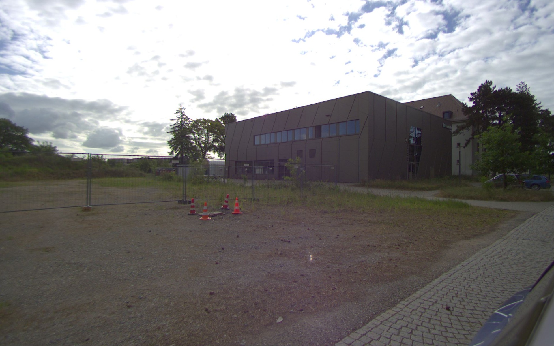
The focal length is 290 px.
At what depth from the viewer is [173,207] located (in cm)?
1061

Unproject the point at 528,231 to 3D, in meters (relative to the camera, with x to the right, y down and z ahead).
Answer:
(6.47, 1.52, 7.26)

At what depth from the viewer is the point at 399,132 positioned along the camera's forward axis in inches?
1427

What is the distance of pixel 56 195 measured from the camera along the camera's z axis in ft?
50.9

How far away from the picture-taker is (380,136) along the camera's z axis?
33.2 meters

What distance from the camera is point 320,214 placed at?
992 cm

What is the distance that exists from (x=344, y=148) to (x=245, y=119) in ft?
68.2

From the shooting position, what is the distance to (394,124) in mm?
35267

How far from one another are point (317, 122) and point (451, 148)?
27.2 m

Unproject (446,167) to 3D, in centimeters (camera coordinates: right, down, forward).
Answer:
(2871, -43, 4744)

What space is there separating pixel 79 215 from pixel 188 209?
129 inches

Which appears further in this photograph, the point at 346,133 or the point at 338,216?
the point at 346,133

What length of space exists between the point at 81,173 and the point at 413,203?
60.7 m

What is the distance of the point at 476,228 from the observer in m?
7.84

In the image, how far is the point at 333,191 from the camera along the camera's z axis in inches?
731

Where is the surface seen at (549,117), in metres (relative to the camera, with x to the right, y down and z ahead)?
(71.68, -13.00, 74.31)

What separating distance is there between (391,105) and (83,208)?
33.7 meters

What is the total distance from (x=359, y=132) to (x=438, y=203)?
776 inches

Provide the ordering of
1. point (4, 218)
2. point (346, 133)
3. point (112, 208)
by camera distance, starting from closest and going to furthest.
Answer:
point (4, 218) → point (112, 208) → point (346, 133)

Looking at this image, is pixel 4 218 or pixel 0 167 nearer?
pixel 4 218

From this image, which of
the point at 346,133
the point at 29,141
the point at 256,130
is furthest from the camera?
the point at 29,141

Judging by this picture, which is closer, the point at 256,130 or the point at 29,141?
the point at 256,130

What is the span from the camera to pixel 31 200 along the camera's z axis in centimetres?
1262
